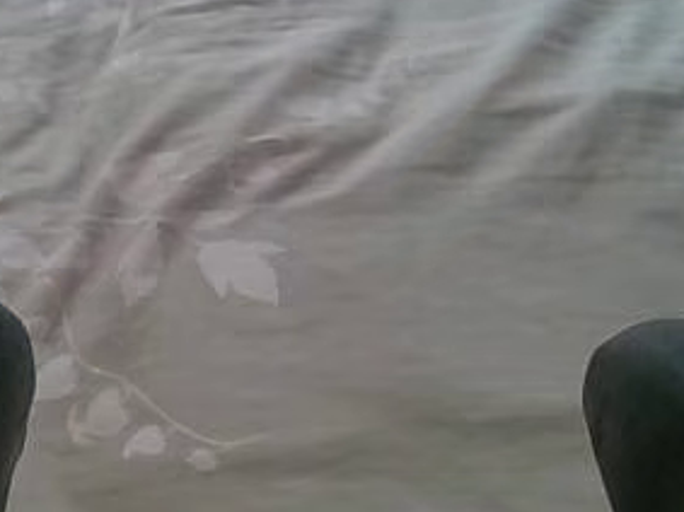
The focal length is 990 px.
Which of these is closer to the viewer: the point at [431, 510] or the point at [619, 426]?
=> Comparing the point at [431, 510] with the point at [619, 426], the nearer to the camera is the point at [619, 426].
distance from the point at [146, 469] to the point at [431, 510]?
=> In the real scene, the point at [146, 469] and the point at [431, 510] are separated by 3.9 inches, point to point.
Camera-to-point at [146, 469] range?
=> Seen from the camera, the point at [146, 469] lies at a depth of 13.2 inches.
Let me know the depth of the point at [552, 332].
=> From where the picture was taken, the point at [552, 332] is about 14.4 inches away.
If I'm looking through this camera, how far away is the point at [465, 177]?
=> The point at [465, 177] has a depth from the camera of 16.3 inches.
